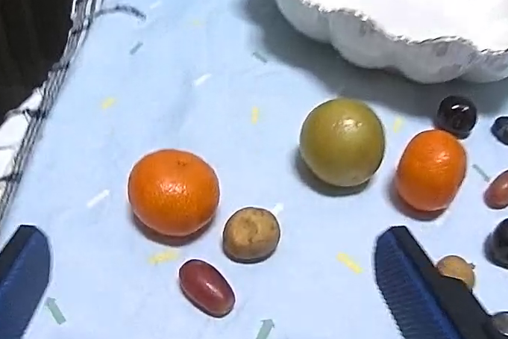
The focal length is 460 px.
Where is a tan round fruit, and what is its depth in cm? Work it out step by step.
Pixel: (343, 139)
Edge pixels: (300, 132), (384, 153)
Span in pixels = sqrt((384 - 300)^2 + (153 - 132)^2) = 87 px
Physical span: about 4.6 cm
Depth = focal length * physical span / span in pixels = 460 * 4.6 / 87 = 24.3 cm
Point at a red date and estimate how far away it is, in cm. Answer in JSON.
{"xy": [202, 284], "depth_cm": 18.9}
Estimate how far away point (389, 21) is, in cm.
36.1
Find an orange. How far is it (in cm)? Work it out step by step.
Pixel: (173, 190)
Edge pixels: (127, 193), (218, 193)
Span in pixels = 218 - 127 = 91 px
Physical span: about 4.3 cm
Depth = focal length * physical span / span in pixels = 460 * 4.3 / 91 = 21.7 cm
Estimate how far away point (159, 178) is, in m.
0.208
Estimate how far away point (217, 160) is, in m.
0.260
